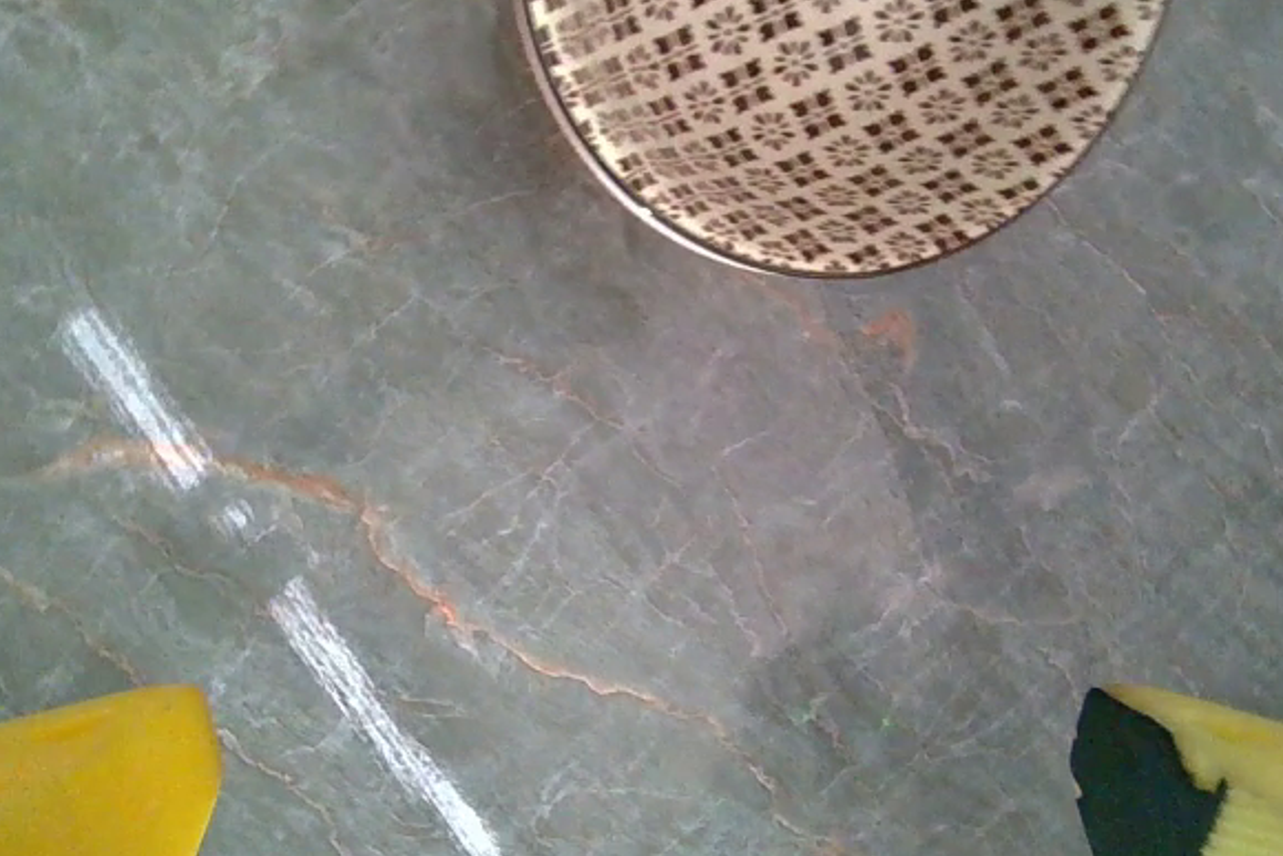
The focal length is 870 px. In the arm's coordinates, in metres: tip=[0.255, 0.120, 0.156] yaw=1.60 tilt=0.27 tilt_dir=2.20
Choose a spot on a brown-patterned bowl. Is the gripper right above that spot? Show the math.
Brown-patterned bowl: pixel (852, 58)
Spot straight below the gripper: (523, 385)
Offset right in the image ≈ 0.077 m
Offset up in the image ≈ 0.078 m
Image right, in the arm's axes = (cos(yaw), sin(yaw)) = (cos(1.60), sin(1.60)) = (-0.029, 1.000)
Image up, in the arm's axes = (-sin(yaw), cos(yaw)) = (-1.000, -0.029)
Move = offset right * image right + offset up * image up = 0.077 * (-0.029, 1.000) + 0.078 * (-1.000, -0.029) = (-0.080, 0.075) m
New position = tip + move = (0.255, 0.120) + (-0.080, 0.075) = (0.175, 0.195) m
Distance to move = sqrt((-0.080)^2 + 0.075^2) = 0.110 m
Lined up (within 0.02 m)? 0.110 >= 0.02, so no
